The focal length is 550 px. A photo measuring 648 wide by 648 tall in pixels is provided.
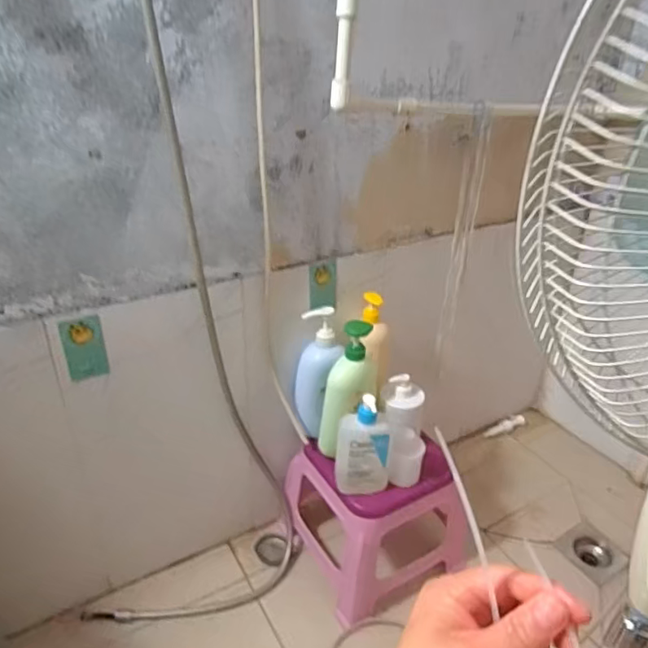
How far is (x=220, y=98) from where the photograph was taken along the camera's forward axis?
797 mm

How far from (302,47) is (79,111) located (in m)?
0.339

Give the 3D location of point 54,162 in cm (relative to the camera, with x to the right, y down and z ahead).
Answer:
(-35.4, -21.2, 72.5)

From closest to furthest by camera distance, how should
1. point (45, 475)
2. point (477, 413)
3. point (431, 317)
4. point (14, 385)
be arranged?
point (14, 385) → point (45, 475) → point (431, 317) → point (477, 413)

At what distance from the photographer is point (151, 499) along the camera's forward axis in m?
1.099

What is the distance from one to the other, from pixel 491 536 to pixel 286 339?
713 millimetres

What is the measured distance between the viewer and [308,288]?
3.405 ft

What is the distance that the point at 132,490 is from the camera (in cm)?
106.2

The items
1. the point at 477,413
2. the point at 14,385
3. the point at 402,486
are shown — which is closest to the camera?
the point at 14,385

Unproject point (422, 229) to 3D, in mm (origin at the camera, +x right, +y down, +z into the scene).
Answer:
(201, -192, 1127)

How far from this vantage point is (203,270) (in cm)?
89.2

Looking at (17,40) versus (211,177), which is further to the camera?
(211,177)

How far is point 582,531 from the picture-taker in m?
1.318

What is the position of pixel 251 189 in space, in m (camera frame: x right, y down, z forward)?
(-0.115, -0.215, 0.885)

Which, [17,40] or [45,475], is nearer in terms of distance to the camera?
[17,40]

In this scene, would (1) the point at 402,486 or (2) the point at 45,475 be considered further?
(1) the point at 402,486

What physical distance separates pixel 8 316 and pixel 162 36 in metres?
0.437

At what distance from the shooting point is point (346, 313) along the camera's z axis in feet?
3.586

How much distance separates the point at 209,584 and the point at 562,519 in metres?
0.840

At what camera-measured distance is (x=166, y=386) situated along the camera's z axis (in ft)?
3.252

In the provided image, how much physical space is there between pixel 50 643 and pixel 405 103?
44.23 inches

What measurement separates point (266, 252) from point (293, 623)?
0.766 meters

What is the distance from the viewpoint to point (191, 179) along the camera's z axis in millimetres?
827
